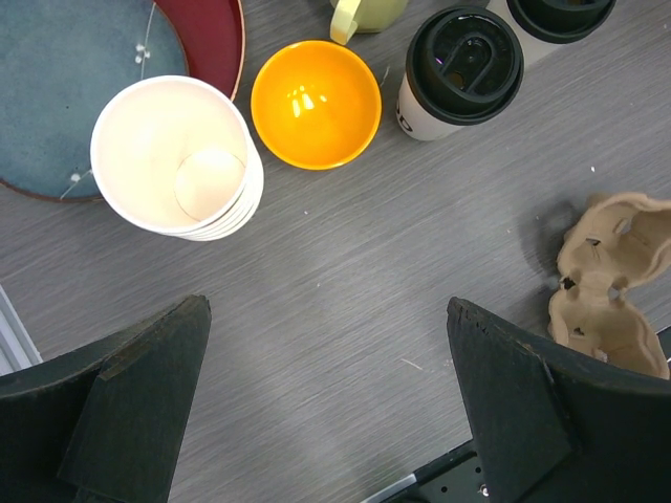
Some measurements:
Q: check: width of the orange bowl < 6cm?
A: no
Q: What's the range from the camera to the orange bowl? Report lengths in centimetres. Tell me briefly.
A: 38cm, roughly.
